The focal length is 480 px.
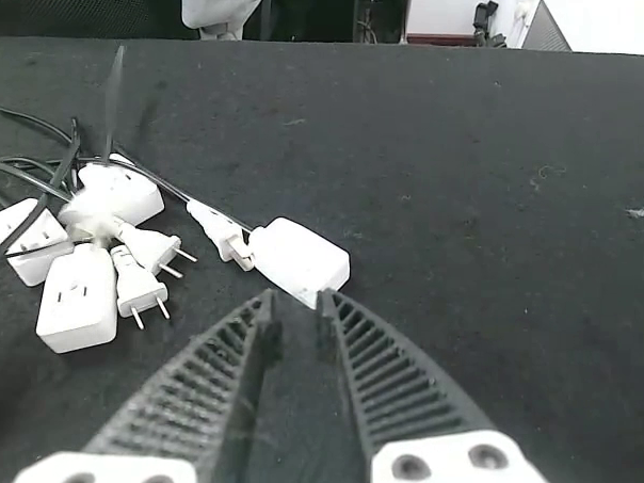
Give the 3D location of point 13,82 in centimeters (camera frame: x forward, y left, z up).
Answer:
(37.4, 23.8, 12.3)

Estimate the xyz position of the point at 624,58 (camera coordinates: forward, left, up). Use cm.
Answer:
(39.6, -24.7, 15.0)

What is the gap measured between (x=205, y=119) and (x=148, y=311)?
0.156 meters

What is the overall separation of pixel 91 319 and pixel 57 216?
3.06 inches

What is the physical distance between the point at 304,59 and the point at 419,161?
14.5cm

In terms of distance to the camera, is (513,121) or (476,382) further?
(513,121)

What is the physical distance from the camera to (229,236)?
0.847 ft

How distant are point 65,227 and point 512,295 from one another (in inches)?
9.49

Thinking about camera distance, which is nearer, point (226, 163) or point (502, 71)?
point (226, 163)

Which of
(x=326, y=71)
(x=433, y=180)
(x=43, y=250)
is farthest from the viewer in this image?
(x=326, y=71)

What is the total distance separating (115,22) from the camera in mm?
648

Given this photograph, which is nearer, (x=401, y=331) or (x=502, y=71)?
(x=401, y=331)

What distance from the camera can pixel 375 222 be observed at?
0.935 ft

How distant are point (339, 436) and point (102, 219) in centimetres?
16.1

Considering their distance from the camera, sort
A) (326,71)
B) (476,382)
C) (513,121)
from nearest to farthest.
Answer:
(476,382) < (513,121) < (326,71)

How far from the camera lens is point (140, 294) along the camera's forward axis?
0.241m

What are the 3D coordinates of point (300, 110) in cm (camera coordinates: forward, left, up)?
(35.2, 1.6, 9.5)

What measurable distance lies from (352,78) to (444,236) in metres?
0.164

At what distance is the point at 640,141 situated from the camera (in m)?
0.331

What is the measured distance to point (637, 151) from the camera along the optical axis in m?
0.325

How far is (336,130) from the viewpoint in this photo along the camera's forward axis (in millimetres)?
337

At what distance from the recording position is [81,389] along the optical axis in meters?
0.221

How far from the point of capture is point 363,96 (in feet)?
1.188
